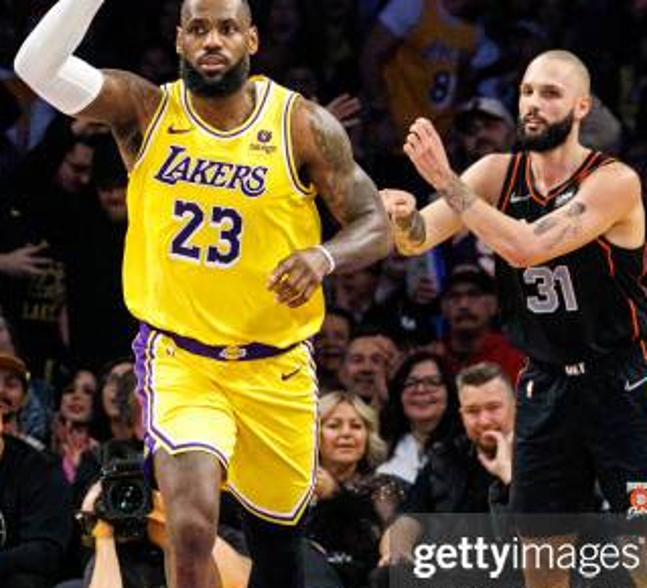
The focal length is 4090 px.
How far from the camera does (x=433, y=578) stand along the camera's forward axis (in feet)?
51.6

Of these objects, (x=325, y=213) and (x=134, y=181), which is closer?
(x=134, y=181)

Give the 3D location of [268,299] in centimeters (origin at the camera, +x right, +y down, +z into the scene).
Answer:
(-15, 1, 1111)

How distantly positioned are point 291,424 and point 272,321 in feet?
1.05

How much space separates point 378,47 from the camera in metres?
22.9

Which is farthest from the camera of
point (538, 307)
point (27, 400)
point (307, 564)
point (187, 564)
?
point (27, 400)

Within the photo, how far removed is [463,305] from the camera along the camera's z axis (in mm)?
18314

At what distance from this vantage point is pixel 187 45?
36.9ft

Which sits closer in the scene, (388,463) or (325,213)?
(388,463)

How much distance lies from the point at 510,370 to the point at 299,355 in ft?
21.7

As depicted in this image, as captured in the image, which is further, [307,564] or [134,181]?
[307,564]

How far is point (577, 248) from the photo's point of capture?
1284 cm

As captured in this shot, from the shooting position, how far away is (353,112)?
1904 centimetres

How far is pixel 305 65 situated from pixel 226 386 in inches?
453

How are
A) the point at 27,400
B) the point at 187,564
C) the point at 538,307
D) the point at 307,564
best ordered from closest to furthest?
1. the point at 187,564
2. the point at 538,307
3. the point at 307,564
4. the point at 27,400

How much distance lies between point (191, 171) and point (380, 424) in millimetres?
6443

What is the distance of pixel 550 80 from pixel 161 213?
2.18 meters

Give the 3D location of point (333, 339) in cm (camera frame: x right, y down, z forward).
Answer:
(5, 21, 1859)

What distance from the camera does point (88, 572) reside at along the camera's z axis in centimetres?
1535

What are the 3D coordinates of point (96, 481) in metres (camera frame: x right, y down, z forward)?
(-0.89, 0.74, 16.10)

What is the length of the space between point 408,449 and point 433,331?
7.78ft

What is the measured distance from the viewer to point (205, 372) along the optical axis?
11.2m

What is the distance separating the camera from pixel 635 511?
1282 cm
